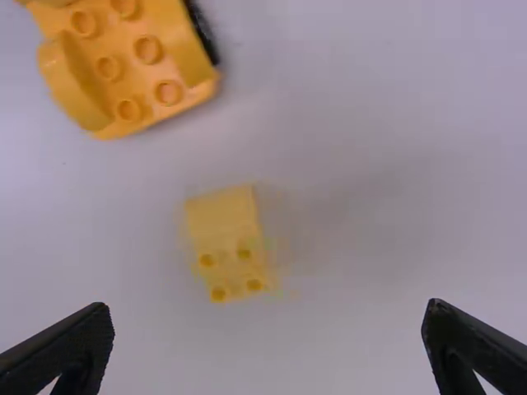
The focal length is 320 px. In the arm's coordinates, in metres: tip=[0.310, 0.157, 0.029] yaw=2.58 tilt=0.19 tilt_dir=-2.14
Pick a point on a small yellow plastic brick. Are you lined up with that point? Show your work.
Small yellow plastic brick: at (224, 242)
Going straight down, the gripper lands at: (266, 253)
Gap right in the picture ≈ -0.018 m
Gap up in the picture ≈ 0.005 m
Picture right, in the arm's axes = (cos(yaw), sin(yaw)) = (cos(2.58), sin(2.58)) = (-0.846, 0.533)
Picture up, in the arm's axes = (-sin(yaw), cos(yaw)) = (-0.533, -0.846)
Move = gap right × picture right + gap up × picture up = -0.018 × (-0.846, 0.533) + 0.005 × (-0.533, -0.846) = (0.013, -0.014) m
Goal = tip + move = (0.310, 0.157) + (0.013, -0.014) = (0.323, 0.143) m
Length of the move = √(0.013² + (-0.014)²) = 0.019 m
Lined up (within 0.02 m)? 0.019 < 0.02, so yes
